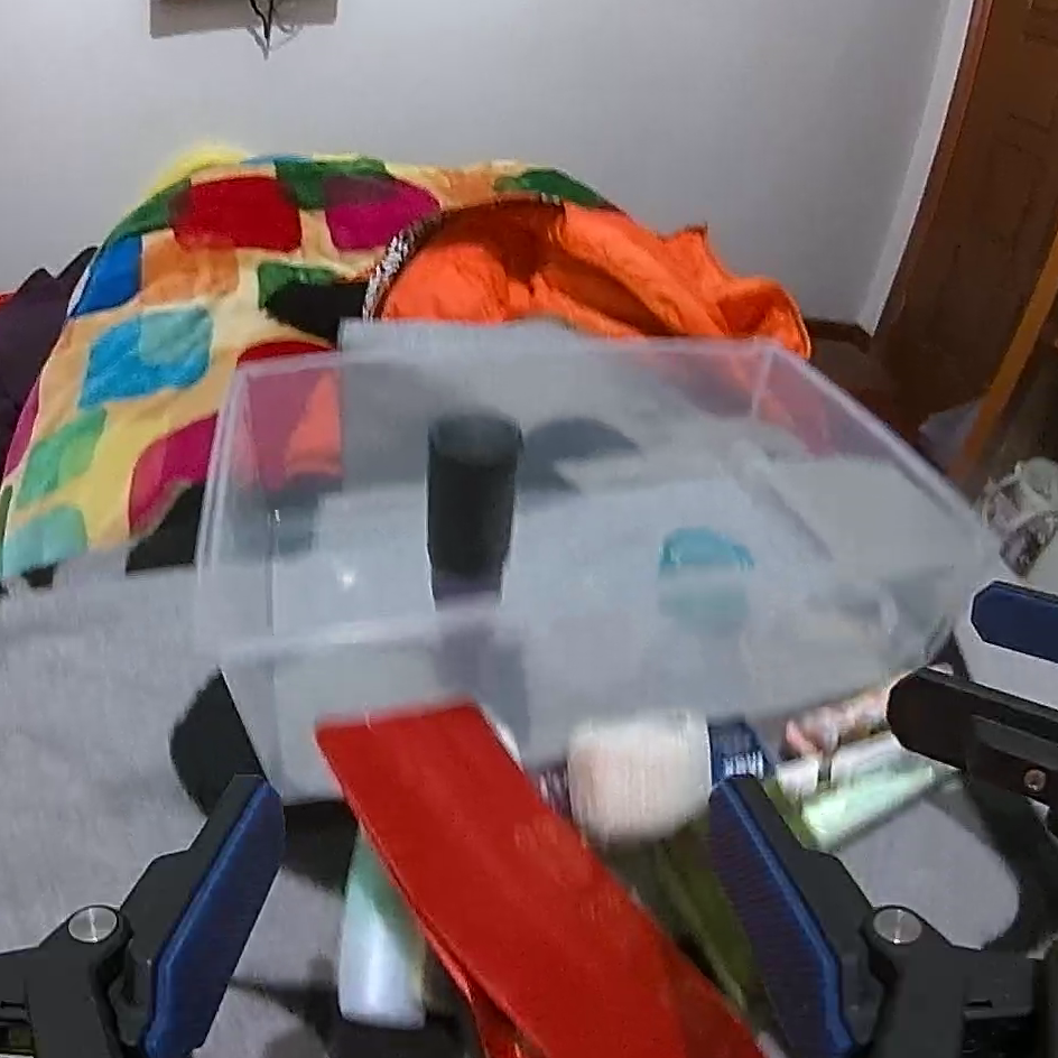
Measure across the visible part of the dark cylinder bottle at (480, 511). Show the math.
Real span ≈ 2.4 cm
Endpoints: (427, 508), (513, 513)
Apparent span = √((513 − 427)² + (513 − 508)²) = 86 px
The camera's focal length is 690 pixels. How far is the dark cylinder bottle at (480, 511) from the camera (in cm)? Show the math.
Depth = focal length × real span / apparent span = 690 × 2.4 / 86 = 19.3 cm
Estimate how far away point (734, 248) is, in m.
1.882
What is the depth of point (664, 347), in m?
0.297
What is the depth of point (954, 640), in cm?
26.6
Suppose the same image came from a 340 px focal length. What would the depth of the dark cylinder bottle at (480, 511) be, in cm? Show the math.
Depth = focal length × real span / apparent span = 340 × 2.4 / 86 = 9.5 cm
